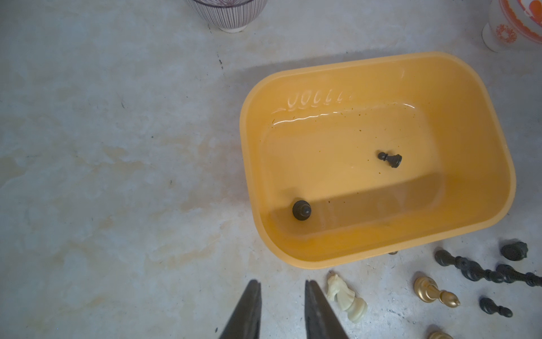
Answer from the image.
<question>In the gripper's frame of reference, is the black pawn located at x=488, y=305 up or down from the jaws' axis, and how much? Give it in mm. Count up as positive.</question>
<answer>-126</answer>
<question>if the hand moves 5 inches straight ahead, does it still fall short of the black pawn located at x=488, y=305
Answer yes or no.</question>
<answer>no</answer>
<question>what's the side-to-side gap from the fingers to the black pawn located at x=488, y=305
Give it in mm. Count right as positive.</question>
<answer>238</answer>
